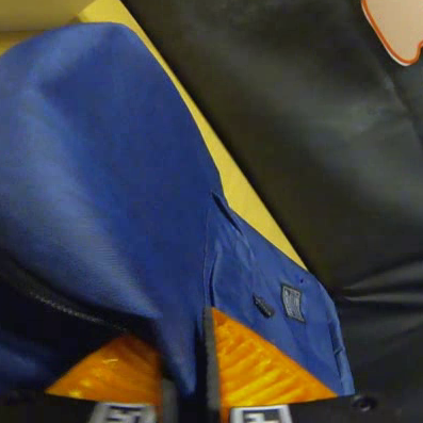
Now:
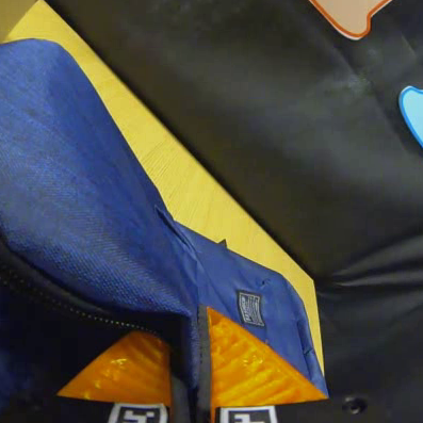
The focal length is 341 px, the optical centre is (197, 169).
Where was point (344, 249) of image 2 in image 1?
[359, 264]
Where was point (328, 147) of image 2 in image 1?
[362, 164]
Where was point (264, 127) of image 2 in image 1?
[306, 137]
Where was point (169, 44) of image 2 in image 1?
[229, 44]
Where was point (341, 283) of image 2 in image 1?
[350, 298]
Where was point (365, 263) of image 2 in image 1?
[374, 281]
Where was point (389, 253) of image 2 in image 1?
[398, 273]
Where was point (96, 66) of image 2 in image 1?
[153, 55]
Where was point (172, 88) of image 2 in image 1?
[223, 88]
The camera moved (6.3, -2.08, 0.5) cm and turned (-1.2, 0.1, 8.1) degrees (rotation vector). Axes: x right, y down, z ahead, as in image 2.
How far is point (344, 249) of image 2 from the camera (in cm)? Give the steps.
Match in image 1: (359, 264)
Lens distortion: too large to triangulate
Depth by eye ~ 65.2 cm
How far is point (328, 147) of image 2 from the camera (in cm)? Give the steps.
Match in image 1: (362, 164)
Lens distortion: too large to triangulate
Depth by eye ~ 55.6 cm
